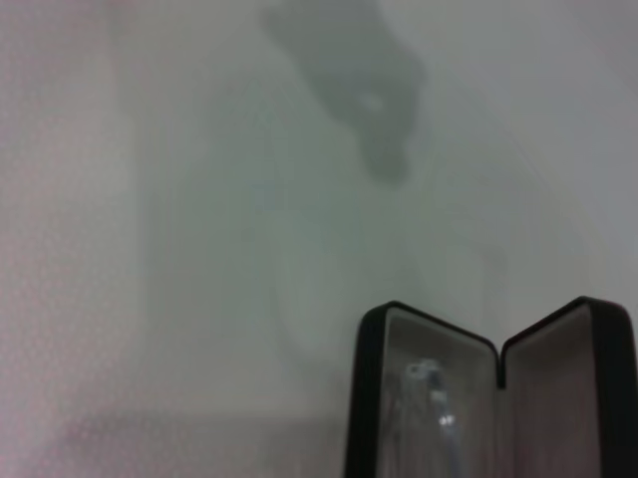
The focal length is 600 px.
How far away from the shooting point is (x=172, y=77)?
0.210 metres

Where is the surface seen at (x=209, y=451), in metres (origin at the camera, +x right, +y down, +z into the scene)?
(-0.034, 0.063, 0.181)

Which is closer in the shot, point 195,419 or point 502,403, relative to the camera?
point 195,419

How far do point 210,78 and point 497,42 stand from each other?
0.717 ft

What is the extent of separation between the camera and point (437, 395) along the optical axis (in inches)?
9.20

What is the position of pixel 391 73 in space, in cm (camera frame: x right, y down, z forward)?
(3.2, -8.1, 29.2)

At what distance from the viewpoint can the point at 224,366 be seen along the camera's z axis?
19.1 cm

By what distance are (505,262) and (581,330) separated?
10.0 cm

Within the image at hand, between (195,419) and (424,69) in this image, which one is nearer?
(195,419)

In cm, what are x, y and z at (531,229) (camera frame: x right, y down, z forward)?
(11.2, -0.6, 32.9)

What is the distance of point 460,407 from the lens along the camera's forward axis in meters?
0.238

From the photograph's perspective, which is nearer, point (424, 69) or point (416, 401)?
point (416, 401)

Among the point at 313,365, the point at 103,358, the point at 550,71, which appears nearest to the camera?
the point at 103,358

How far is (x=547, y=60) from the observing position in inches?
16.04

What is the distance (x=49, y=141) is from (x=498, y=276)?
21.0cm

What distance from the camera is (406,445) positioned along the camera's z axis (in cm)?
21.9

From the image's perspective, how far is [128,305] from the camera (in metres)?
0.177

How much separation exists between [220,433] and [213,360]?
0.022 meters

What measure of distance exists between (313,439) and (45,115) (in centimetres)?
13.3

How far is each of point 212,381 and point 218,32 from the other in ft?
0.428

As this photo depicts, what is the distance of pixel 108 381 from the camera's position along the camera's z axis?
0.168 m

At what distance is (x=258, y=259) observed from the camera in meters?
0.211

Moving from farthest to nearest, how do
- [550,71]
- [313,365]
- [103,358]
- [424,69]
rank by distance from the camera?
[550,71] → [424,69] → [313,365] → [103,358]
